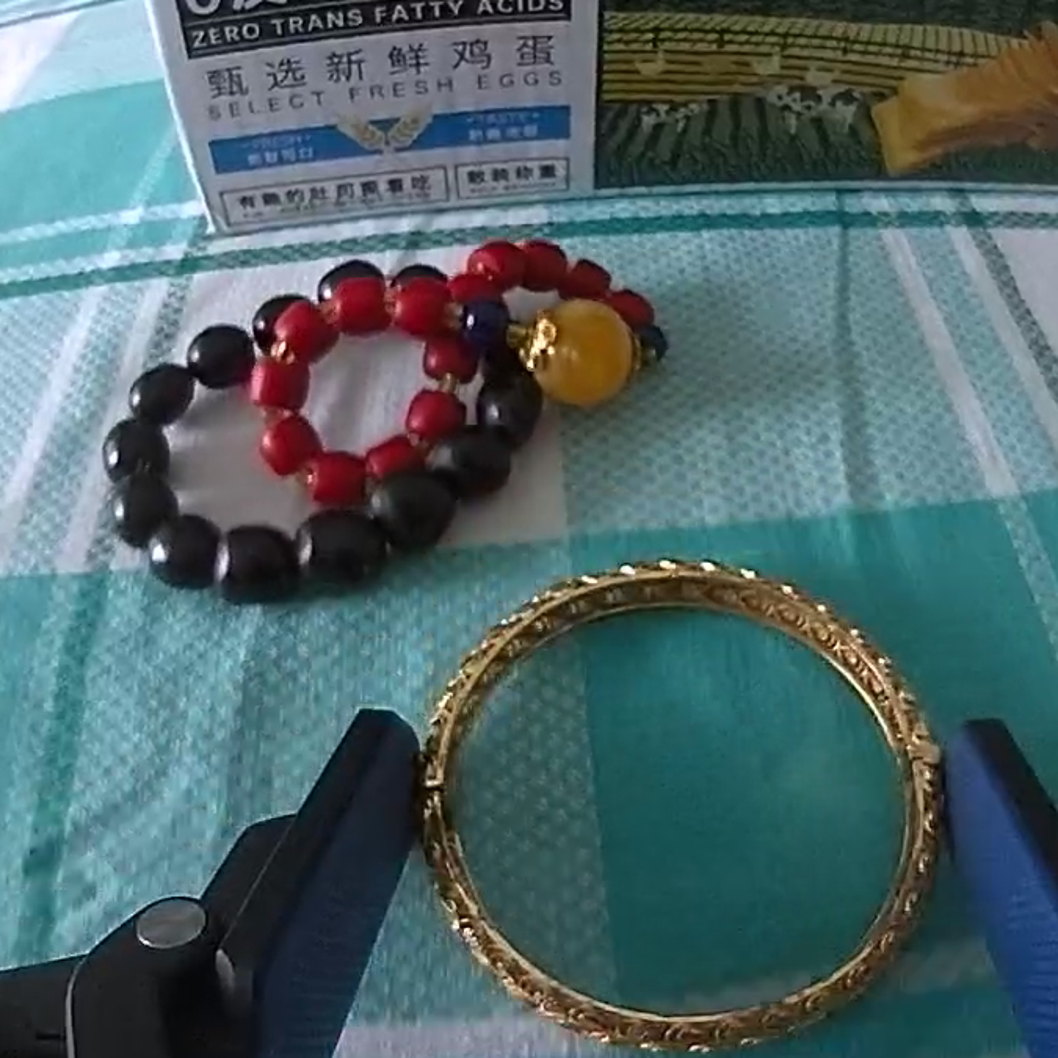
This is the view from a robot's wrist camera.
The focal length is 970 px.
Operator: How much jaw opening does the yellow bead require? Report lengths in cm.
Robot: 1.7 cm.
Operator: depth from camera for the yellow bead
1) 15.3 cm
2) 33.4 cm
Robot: 1) 15.3 cm
